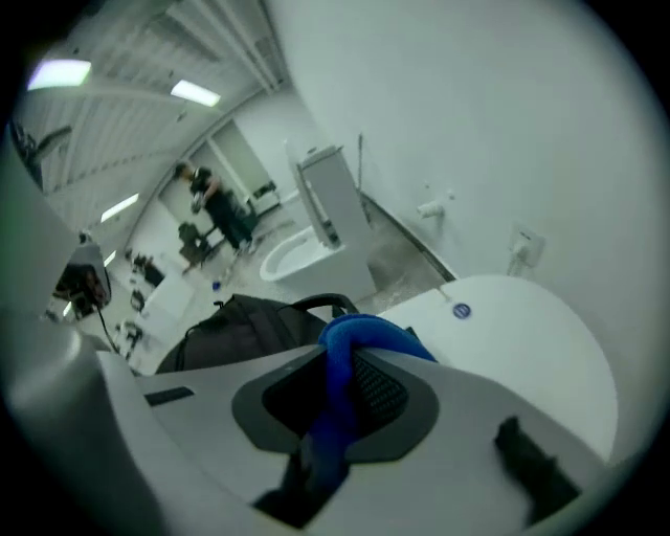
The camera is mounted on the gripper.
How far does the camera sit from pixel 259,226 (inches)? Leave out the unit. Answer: 124.6
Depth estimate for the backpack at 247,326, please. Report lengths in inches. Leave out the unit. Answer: 7.4
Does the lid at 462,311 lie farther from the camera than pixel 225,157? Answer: no
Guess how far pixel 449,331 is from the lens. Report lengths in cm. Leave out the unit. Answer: 14.4
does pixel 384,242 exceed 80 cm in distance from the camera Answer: yes
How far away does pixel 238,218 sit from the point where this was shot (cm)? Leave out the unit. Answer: 200.1
